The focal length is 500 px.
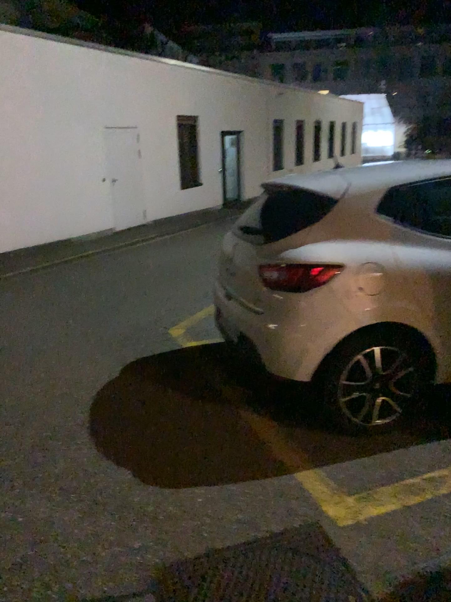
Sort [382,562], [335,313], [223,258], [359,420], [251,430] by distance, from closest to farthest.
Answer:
[382,562], [335,313], [359,420], [251,430], [223,258]

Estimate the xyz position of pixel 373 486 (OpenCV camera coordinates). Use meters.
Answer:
(0.67, 0.87, 2.25)

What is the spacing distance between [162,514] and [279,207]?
1.73 metres

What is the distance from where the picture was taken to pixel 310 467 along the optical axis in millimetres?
2414

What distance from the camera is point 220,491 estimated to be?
2287 mm

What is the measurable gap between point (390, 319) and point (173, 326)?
245cm

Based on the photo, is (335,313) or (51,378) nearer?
(335,313)

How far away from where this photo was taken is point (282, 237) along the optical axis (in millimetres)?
2758

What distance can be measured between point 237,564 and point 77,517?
2.45 feet

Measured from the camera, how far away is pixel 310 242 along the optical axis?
2.56 meters

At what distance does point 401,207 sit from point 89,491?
2065mm

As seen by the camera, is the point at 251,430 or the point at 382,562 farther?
the point at 251,430

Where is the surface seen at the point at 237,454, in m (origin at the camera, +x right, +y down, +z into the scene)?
(0.07, 0.82, 2.57)

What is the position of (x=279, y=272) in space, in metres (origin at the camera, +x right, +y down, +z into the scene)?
(0.30, -0.12, 2.67)

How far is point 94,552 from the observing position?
1.96 meters

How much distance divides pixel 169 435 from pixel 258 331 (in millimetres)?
776

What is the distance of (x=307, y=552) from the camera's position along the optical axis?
190cm

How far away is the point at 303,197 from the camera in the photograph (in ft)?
9.15

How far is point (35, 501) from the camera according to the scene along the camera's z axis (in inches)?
89.6

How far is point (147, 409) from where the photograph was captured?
3082 millimetres

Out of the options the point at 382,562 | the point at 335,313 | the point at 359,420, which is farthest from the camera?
the point at 359,420

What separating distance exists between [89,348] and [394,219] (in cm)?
266
